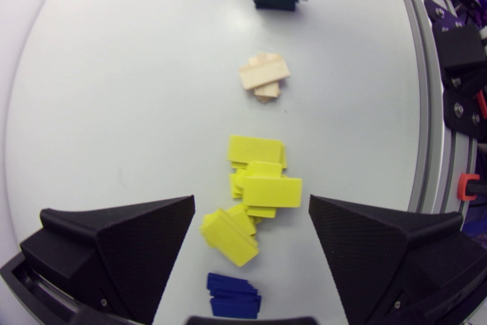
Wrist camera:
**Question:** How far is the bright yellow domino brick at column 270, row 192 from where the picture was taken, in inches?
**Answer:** About 5.8 inches

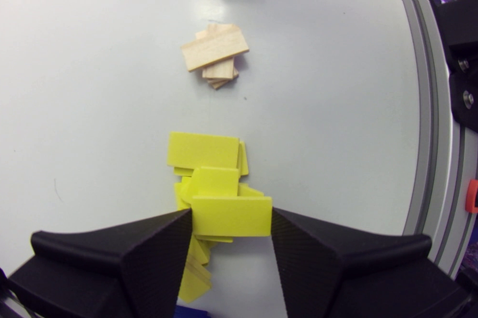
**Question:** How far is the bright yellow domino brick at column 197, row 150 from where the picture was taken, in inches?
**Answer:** About 5.0 inches

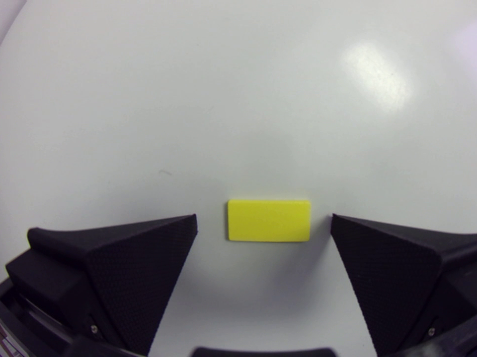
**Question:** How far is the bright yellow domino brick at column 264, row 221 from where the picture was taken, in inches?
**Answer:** About 4.4 inches

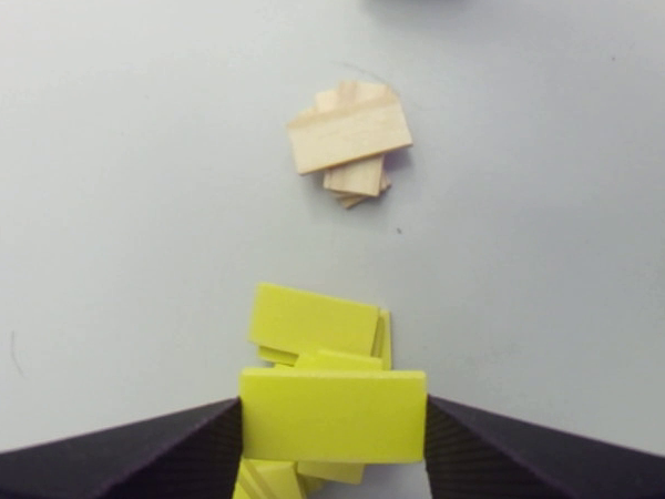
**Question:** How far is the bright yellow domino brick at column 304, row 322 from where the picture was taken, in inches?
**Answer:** About 6.5 inches

